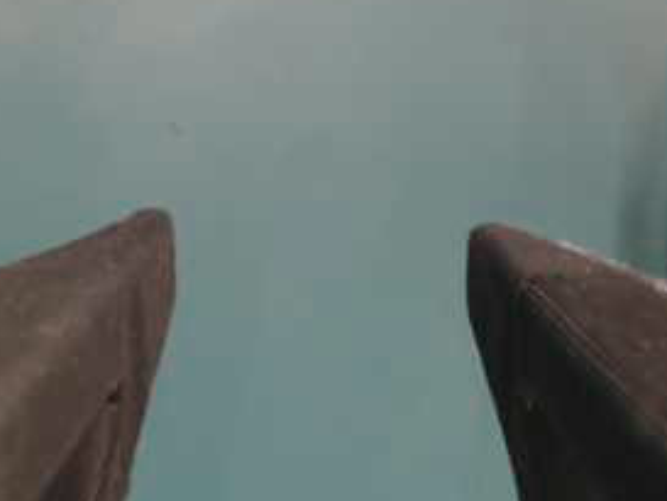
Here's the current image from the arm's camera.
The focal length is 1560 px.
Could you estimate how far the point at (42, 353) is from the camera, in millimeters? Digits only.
99

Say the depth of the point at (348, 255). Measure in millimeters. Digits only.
320

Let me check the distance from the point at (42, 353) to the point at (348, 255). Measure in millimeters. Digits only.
222

